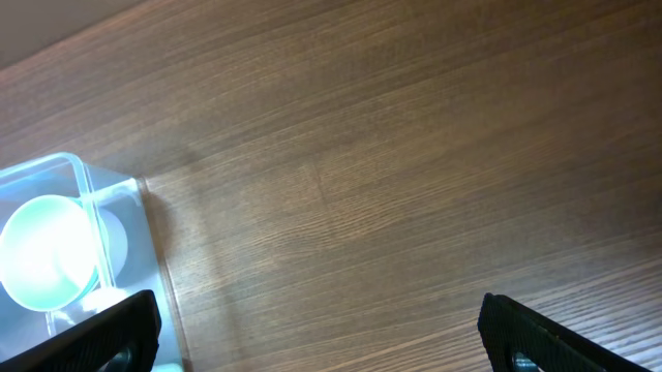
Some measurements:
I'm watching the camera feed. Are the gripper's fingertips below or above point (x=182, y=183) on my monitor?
In the picture, the gripper's fingertips are below point (x=182, y=183).
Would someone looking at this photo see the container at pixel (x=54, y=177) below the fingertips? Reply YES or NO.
NO.
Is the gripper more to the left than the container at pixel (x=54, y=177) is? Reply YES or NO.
NO
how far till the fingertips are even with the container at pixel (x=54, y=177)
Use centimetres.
24.4 centimetres more.
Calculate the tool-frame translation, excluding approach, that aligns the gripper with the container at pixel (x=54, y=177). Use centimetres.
It's 28.7 centimetres left and 6.6 centimetres down in the gripper's frame.
